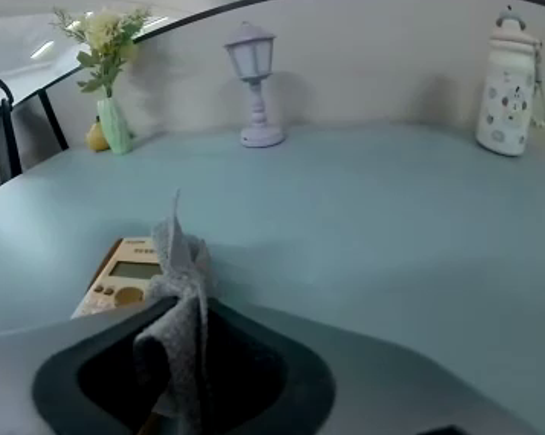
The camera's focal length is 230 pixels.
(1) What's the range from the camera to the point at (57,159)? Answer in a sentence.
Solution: It's roughly 46.5cm from the lens.
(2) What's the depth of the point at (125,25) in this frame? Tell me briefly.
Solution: Looks like 25.9cm.
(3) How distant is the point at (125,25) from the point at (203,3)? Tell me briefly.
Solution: Straight line: 557.8cm.
